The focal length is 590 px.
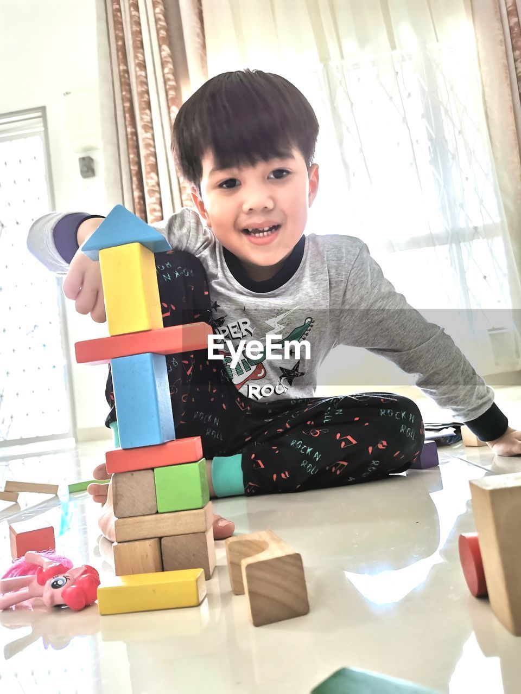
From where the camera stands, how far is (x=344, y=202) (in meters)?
2.70

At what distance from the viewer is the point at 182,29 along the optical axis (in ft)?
9.00

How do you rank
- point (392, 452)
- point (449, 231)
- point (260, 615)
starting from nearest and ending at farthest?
point (260, 615) < point (392, 452) < point (449, 231)

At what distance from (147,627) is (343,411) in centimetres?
57

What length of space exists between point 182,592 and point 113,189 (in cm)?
249

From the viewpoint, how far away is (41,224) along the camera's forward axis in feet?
3.48

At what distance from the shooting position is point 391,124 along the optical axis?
271cm

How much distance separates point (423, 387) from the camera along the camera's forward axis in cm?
105

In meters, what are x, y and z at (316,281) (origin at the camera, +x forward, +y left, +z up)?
(1.06, -0.10, 0.12)

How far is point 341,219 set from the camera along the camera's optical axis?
8.89 ft

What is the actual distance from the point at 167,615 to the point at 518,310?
2560 millimetres

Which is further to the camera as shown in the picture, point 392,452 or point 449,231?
point 449,231

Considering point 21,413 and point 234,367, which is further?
point 21,413

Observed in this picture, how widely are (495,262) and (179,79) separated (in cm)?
167

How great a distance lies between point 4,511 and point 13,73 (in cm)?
270

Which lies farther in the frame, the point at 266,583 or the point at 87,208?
the point at 87,208

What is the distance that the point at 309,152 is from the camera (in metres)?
1.11

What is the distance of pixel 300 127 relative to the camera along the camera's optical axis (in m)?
1.07

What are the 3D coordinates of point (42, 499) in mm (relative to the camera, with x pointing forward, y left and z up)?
(1172, 434, -304)

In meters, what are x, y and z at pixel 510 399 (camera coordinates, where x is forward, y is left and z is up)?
(2.04, -0.87, -0.18)

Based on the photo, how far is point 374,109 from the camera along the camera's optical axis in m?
2.72

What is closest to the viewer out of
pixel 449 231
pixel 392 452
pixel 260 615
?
pixel 260 615

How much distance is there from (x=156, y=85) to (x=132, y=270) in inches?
96.8
